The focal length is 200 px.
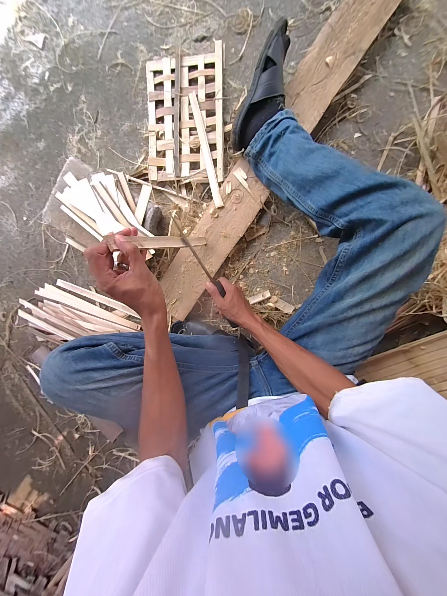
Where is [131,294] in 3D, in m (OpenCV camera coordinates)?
(-0.132, -0.005, 0.293)

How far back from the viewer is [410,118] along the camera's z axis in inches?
21.61

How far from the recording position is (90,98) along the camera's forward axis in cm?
62.2

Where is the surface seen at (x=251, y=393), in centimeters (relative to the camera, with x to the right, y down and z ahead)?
(5.5, 19.1, 40.5)

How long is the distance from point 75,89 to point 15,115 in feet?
0.692

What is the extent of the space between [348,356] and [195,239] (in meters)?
0.443

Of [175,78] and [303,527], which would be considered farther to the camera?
[175,78]

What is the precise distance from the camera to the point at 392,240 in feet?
1.062

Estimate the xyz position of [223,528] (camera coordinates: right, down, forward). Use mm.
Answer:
(0, 213, 188)

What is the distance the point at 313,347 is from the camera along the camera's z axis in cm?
41.4

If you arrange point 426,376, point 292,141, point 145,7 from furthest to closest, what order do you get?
point 145,7, point 426,376, point 292,141

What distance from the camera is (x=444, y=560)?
0.135 m

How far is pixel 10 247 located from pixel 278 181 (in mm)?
878

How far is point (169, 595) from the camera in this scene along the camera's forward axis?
172mm

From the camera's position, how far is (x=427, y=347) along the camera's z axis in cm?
51.6

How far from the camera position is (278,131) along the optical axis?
1.557 ft

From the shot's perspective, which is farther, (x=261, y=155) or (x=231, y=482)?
(x=261, y=155)

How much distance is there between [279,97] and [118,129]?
488mm

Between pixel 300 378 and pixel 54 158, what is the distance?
951mm

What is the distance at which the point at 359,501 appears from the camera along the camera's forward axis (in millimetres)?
194

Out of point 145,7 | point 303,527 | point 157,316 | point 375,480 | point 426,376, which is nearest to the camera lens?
point 303,527

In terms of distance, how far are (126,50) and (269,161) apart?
0.566 meters

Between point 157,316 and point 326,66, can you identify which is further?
point 326,66
